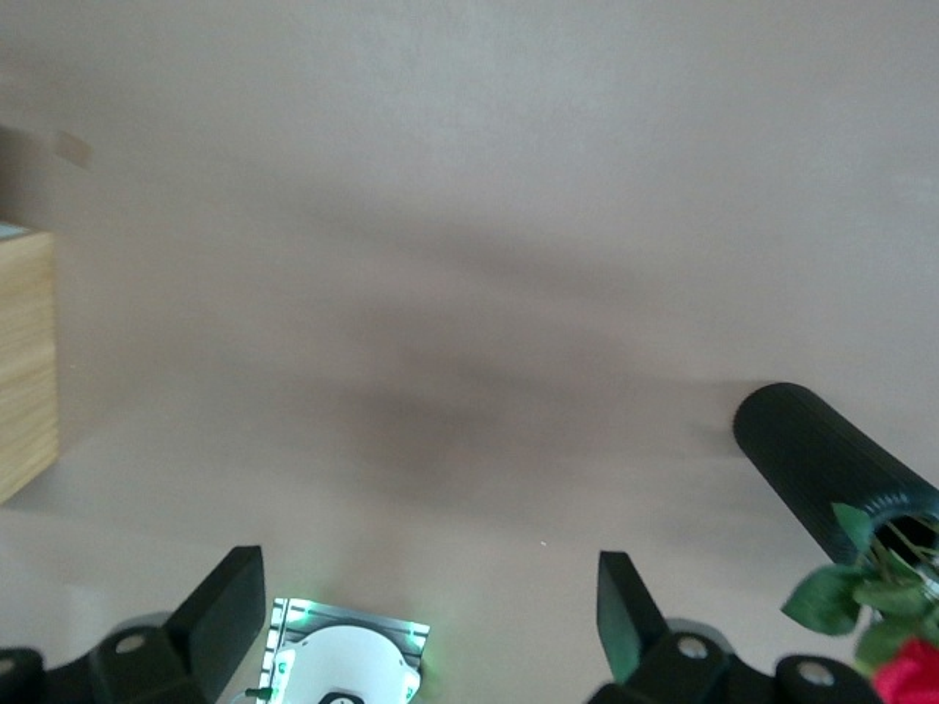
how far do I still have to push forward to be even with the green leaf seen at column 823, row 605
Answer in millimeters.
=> 196 millimeters
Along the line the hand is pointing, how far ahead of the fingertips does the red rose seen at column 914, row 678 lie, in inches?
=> 5.5 inches
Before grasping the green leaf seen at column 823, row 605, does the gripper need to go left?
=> no
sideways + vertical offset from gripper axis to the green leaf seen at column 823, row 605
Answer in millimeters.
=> 247 millimeters right, 132 millimeters down
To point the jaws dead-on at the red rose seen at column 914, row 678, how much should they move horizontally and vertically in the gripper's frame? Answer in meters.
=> 0.262 meters right, 0.141 meters down
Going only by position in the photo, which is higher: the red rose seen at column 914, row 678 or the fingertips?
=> the fingertips
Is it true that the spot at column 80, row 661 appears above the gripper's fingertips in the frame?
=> no
